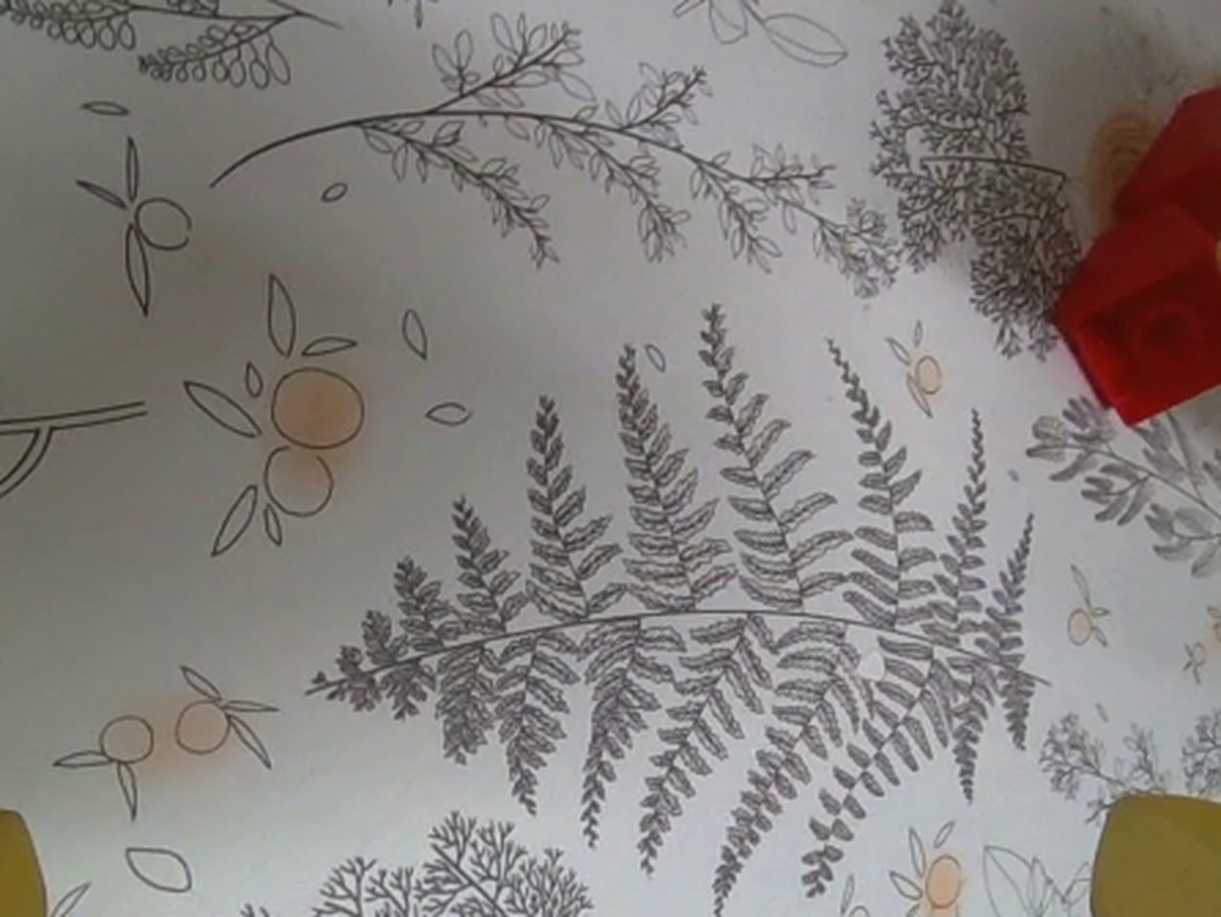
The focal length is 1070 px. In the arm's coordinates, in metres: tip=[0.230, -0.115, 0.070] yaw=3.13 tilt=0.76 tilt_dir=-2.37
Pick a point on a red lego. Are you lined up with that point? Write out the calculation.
Red lego: pixel (1148, 316)
Where the gripper would land if lowered straight down: (321, 745)
Gap right in the image ≈ 0.173 m
Gap up in the image ≈ 0.070 m
Image right, in the arm's axes = (cos(yaw), sin(yaw)) = (cos(3.13), sin(3.13)) = (-1.000, 0.012)
Image up, in the arm's axes = (-sin(yaw), cos(yaw)) = (-0.012, -1.000)
Move = gap right * image right + gap up * image up = 0.173 * (-1.000, 0.012) + 0.070 * (-0.012, -1.000) = (-0.174, -0.068) m
New position = tip + move = (0.230, -0.115) + (-0.174, -0.068) = (0.056, -0.183) m
Length of the move = sqrt((-0.174)^2 + (-0.068)^2) = 0.187 m
Lined up (within 0.02 m)? 0.187 >= 0.02, so no
